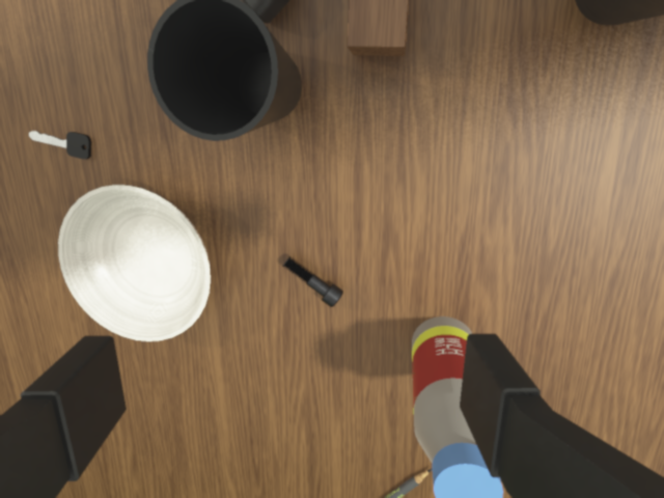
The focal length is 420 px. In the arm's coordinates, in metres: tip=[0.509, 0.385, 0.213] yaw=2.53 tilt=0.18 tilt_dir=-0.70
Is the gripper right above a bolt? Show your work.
Bolt: at (315, 283)
Going straight down, the gripper lands at: (361, 220)
Gap right in the picture ≈ -0.031 m
Gap up in the picture ≈ -0.046 m
Picture right, in the arm's axes = (cos(yaw), sin(yaw)) = (cos(2.53), sin(2.53)) = (-0.819, 0.574)
Picture up, in the arm's axes = (-sin(yaw), cos(yaw)) = (-0.574, -0.819)
Move = gap right × picture right + gap up × picture up = -0.031 × (-0.819, 0.574) + (-0.046) × (-0.574, -0.819) = (0.052, 0.020) m
Target = tip + move = (0.509, 0.385) + (0.052, 0.020) = (0.561, 0.405) m
Distance to move = √(0.052² + 0.020²) = 0.056 m
Lined up (within 0.02 m)? 0.056 ≥ 0.02, so no
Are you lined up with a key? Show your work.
Key: at (71, 143)
Going straight down, the gripper lands at: (361, 220)
Gap right in the picture ≈ -0.219 m
Gap up in the picture ≈ 0.051 m
Picture right, in the arm's axes = (cos(yaw), sin(yaw)) = (cos(2.53), sin(2.53)) = (-0.819, 0.574)
Picture up, in the arm's axes = (-sin(yaw), cos(yaw)) = (-0.574, -0.819)
Move = gap right × picture right + gap up × picture up = -0.219 × (-0.819, 0.574) + 0.051 × (-0.574, -0.819) = (0.150, -0.167) m
Target = tip + move = (0.509, 0.385) + (0.150, -0.167) = (0.659, 0.218) m
Distance to move = √(0.150² + (-0.167)²) = 0.224 m
Lined up (within 0.02 m)? 0.224 ≥ 0.02, so no
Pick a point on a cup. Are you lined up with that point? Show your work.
Cup: at (220, 70)
Going straight down, the gripper lands at: (361, 220)
Gap right in the picture ≈ -0.086 m
Gap up in the picture ≈ 0.096 m
Picture right, in the arm's axes = (cos(yaw), sin(yaw)) = (cos(2.53), sin(2.53)) = (-0.819, 0.574)
Picture up, in the arm's axes = (-sin(yaw), cos(yaw)) = (-0.574, -0.819)
Move = gap right × picture right + gap up × picture up = -0.086 × (-0.819, 0.574) + 0.096 × (-0.574, -0.819) = (0.015, -0.128) m
Target = tip + move = (0.509, 0.385) + (0.015, -0.128) = (0.524, 0.257) m
Distance to move = √(0.015² + (-0.128)²) = 0.129 m
Lined up (within 0.02 m)? 0.129 ≥ 0.02, so no
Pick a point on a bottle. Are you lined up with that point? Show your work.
Bottle: at (444, 413)
Going straight down, the gripper lands at: (361, 220)
Gap right in the picture ≈ 0.054 m
Gap up in the picture ≈ -0.077 m
Picture right, in the arm's axes = (cos(yaw), sin(yaw)) = (cos(2.53), sin(2.53)) = (-0.819, 0.574)
Picture up, in the arm's axes = (-sin(yaw), cos(yaw)) = (-0.574, -0.819)
Move = gap right × picture right + gap up × picture up = 0.054 × (-0.819, 0.574) + (-0.077) × (-0.574, -0.819) = (0.000, 0.094) m
Target = tip + move = (0.509, 0.385) + (0.000, 0.094) = (0.509, 0.479) m
Distance to move = √(0.000² + 0.094²) = 0.094 m
Lined up (within 0.02 m)? 0.094 ≥ 0.02, so no
